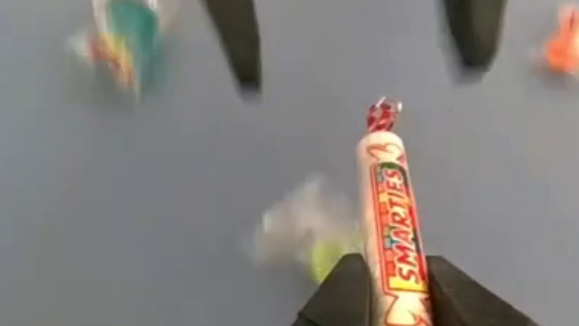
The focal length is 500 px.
1. Camera distance of point (109, 3)? Roughly is fine.
Measured from the camera, point (109, 3) is 23 centimeters away.
2. From the camera, how far is point (109, 144)? Roughly is fine.
Point (109, 144) sits 19 centimeters from the camera.
3. depth from camera for the stick at (394, 244)
Roughly is fine.
Measured from the camera, the stick at (394, 244) is 10 centimeters away.
4. Roughly how far is the stick at (394, 244) from point (524, 225) in the actual scene? Roughly is fine.
A string stretched from the stick at (394, 244) to point (524, 225) would measure 12 centimeters.
5. what is distance of point (524, 225) to the camera
Roughly is fine.
The camera sees point (524, 225) at a depth of 19 centimeters.
6. In this picture, how far from the camera is point (85, 46)? Roughly is fine.
Measured from the camera, point (85, 46) is 22 centimeters away.
